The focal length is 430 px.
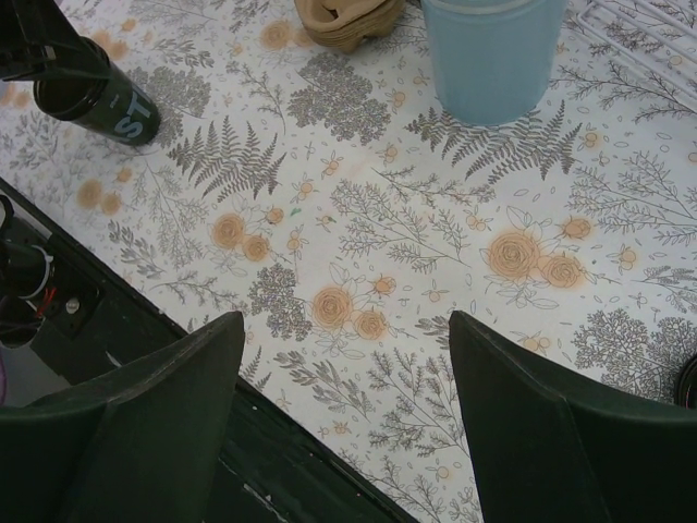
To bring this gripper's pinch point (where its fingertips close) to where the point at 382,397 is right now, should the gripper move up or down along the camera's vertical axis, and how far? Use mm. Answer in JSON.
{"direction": "down", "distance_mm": 98}

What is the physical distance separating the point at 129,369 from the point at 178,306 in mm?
398

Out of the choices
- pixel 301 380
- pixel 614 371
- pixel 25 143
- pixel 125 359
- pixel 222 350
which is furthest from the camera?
pixel 25 143

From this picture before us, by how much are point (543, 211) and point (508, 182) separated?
0.041 metres

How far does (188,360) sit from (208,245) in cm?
38.8

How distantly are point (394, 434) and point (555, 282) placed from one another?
0.190 metres

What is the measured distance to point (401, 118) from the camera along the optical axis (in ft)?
1.406

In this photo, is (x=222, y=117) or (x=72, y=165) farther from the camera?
(x=72, y=165)

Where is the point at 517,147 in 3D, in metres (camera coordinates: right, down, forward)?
(0.154, -0.108, 0.389)

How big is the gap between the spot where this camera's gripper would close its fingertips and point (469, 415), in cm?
5.1

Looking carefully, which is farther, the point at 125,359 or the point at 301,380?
the point at 125,359

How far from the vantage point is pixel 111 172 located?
1.743ft

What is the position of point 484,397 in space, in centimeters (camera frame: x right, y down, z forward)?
(3.5, 3.4, 11.1)

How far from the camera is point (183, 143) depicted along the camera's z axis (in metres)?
0.506

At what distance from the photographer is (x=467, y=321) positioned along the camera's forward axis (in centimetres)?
13.0

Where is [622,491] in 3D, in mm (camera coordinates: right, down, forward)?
(38, 31, 59)

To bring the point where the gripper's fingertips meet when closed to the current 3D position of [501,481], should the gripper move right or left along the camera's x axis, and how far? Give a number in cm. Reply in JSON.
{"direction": "right", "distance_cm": 3.7}

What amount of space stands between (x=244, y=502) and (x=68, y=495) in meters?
0.393

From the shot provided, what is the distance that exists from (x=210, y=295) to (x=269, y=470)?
0.184 metres

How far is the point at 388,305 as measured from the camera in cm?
39.7

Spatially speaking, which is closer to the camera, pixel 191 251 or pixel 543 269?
pixel 543 269

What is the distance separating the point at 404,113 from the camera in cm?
42.8

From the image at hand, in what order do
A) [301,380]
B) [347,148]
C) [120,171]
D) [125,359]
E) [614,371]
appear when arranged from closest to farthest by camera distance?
[614,371] → [301,380] → [347,148] → [125,359] → [120,171]

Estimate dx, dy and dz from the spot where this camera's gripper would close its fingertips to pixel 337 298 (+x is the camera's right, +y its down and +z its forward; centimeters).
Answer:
(-1.0, 1.1, 26.4)

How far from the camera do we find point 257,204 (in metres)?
0.459

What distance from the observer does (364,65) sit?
45.2 cm

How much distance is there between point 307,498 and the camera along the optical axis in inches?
15.18
